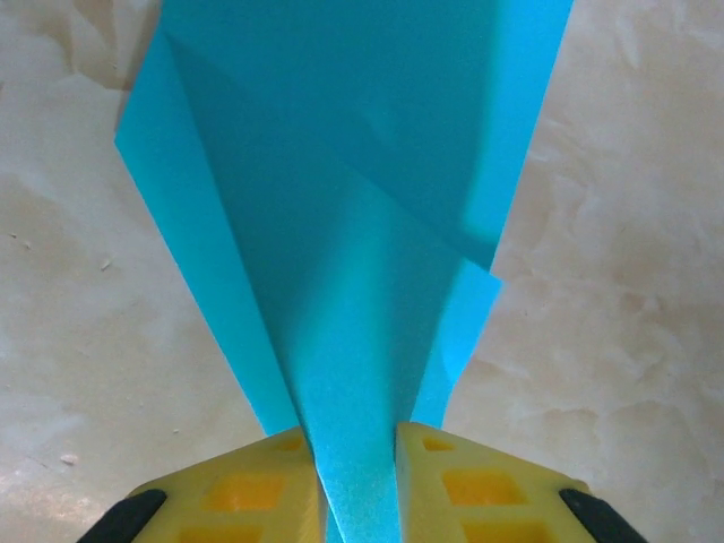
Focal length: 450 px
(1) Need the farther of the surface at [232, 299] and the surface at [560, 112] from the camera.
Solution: surface at [560, 112]
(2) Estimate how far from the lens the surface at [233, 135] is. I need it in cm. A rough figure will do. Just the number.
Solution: 11
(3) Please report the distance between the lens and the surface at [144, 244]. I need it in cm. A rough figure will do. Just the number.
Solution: 10
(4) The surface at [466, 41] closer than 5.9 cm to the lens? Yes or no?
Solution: No
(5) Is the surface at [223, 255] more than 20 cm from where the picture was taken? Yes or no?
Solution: No
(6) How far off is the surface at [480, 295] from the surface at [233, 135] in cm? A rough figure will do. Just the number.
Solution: 8
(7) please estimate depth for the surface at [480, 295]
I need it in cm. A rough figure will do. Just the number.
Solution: 12
